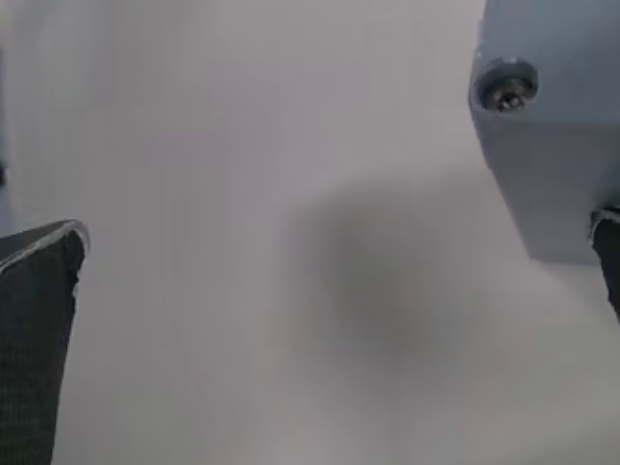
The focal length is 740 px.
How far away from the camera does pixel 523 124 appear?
80mm

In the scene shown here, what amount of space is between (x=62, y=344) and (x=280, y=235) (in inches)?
2.73

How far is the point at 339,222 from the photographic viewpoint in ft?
0.500

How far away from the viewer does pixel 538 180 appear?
9.6 centimetres

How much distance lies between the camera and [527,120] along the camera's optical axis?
0.079 meters

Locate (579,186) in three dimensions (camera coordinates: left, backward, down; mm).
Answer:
(-35, -96, -6)

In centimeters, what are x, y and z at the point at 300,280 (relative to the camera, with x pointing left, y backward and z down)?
(0.2, -15.1, 1.0)

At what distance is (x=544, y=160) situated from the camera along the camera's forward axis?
3.51 inches

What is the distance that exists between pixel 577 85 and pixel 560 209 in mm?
30

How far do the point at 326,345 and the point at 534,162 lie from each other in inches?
2.61

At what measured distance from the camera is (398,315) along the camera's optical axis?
13.9cm

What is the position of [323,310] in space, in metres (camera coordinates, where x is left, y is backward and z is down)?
(-0.003, -0.146, 0.015)

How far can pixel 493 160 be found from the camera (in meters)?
0.092

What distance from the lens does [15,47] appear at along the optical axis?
236 millimetres

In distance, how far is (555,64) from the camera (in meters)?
0.080
